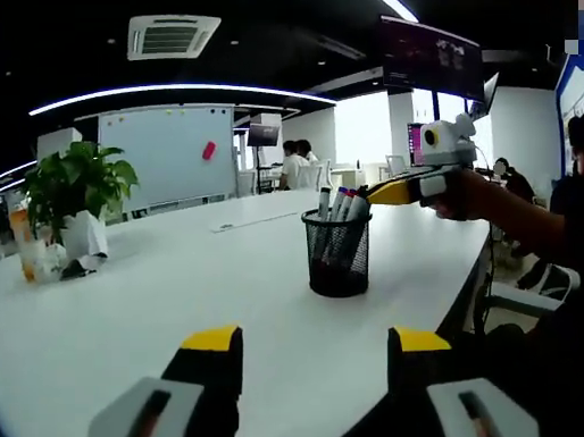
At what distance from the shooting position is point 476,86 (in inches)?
32.04

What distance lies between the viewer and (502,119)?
255.3 centimetres

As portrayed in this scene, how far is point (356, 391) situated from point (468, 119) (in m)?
0.346

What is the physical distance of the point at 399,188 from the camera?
0.262 meters

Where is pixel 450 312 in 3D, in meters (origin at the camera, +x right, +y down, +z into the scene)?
(0.187, 0.112, 0.224)

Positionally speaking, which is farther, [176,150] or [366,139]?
[366,139]

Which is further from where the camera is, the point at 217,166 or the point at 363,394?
the point at 217,166

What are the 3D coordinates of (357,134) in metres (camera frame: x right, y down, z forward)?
(1.495, -1.970, 5.211)

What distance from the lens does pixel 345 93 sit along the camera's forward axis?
5.174 metres

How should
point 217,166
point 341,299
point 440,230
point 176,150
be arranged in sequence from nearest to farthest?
point 341,299 < point 440,230 < point 176,150 < point 217,166

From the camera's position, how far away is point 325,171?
3.899 m

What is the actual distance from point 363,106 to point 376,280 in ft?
18.476

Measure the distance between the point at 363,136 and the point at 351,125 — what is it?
432 mm

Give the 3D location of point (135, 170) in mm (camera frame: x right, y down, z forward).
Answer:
(-911, -280, 1161)

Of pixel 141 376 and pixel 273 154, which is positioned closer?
pixel 141 376

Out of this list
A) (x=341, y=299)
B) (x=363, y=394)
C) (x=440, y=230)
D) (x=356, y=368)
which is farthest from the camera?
(x=440, y=230)

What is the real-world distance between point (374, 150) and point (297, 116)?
8.577 ft

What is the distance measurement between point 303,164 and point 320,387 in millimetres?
3277

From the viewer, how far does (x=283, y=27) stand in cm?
246.1

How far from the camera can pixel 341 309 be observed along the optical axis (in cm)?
26.2

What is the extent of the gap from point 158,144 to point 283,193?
813 mm

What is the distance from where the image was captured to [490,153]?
2.850m

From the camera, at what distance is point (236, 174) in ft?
5.154
